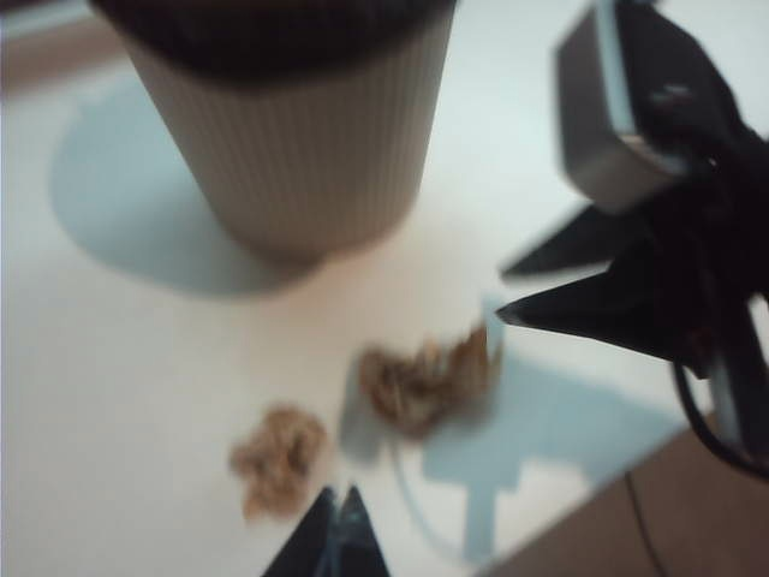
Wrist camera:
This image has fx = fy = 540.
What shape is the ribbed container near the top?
Round, tapering towards the base
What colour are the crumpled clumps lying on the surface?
They are brown.
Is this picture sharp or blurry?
It is quite blurry, with soft edges on most things in view.
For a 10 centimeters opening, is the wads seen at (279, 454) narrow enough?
Yes
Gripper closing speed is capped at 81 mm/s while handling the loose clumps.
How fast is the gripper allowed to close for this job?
It may close at up to 81 mm/s.
